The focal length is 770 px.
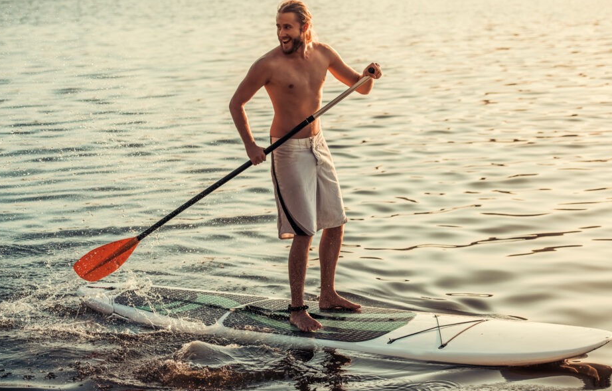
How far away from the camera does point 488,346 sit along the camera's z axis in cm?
483

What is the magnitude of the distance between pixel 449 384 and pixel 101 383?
84.9 inches

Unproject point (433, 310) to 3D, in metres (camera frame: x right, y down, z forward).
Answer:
(0.97, 0.87, 5.82)

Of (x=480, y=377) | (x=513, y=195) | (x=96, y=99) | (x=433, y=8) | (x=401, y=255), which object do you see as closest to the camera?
(x=480, y=377)

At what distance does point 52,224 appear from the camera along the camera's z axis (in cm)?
808

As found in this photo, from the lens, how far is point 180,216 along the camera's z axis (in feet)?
27.8

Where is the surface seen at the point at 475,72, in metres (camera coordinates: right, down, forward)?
(3.73, -2.71, 16.84)

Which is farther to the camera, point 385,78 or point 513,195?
point 385,78

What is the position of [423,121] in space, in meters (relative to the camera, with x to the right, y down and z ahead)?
(1.90, -1.20, 12.41)

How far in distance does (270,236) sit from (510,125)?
18.0ft

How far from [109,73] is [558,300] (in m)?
14.4

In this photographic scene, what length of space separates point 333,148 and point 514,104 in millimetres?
4013

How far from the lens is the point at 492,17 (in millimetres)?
27893

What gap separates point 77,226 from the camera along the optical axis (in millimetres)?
8023

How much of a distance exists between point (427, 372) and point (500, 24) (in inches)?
890

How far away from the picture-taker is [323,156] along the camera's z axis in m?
5.24

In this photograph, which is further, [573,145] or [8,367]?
[573,145]

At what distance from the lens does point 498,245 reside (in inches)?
274

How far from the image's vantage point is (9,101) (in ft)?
48.9

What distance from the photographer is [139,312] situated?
231 inches

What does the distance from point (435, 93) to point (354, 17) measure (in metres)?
15.7

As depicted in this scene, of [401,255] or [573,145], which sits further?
[573,145]

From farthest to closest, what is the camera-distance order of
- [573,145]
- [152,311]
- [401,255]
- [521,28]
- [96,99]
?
1. [521,28]
2. [96,99]
3. [573,145]
4. [401,255]
5. [152,311]
